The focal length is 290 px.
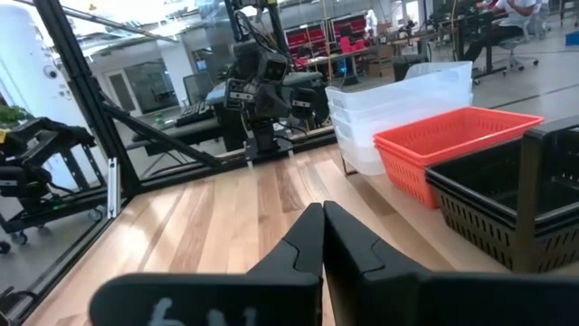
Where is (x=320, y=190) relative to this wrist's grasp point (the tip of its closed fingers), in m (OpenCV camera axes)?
(0.037, 0.028, 0.395)

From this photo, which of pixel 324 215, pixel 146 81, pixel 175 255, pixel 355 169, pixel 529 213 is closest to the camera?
pixel 324 215

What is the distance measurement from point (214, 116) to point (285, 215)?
0.86 m

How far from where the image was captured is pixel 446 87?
1.428 ft

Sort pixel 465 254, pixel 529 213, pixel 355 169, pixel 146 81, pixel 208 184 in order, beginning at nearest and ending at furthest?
pixel 529 213
pixel 465 254
pixel 355 169
pixel 208 184
pixel 146 81

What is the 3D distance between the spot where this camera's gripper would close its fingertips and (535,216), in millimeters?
204

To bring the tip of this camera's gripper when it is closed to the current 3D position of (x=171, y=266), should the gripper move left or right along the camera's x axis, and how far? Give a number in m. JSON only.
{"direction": "left", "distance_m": 0.179}

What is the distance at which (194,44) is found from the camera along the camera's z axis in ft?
12.75

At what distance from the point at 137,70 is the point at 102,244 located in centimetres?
399.1

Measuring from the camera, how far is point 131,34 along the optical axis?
3.70m

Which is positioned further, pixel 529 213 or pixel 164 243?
pixel 164 243

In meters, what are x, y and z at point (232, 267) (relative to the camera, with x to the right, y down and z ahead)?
(-0.078, 0.133, 0.372)

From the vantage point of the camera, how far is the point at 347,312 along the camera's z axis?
0.07 m

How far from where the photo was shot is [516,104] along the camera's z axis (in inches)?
106.74

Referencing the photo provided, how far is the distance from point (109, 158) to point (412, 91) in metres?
0.67

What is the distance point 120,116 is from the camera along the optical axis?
689 mm

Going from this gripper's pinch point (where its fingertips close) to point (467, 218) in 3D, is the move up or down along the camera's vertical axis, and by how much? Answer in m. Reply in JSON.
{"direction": "down", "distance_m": 0.038}

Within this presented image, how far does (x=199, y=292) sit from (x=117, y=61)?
4566 mm

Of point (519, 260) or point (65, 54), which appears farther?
point (65, 54)

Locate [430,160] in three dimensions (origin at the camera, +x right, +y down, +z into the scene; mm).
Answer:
(158, -3, 336)

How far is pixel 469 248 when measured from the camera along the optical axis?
31.0 cm

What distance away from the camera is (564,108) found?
236.5cm

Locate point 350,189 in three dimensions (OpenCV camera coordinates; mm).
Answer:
(95, 43, 484)

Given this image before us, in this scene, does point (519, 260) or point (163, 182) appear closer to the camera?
point (519, 260)

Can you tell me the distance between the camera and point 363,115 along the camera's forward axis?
424mm

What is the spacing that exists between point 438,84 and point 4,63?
343.9 cm
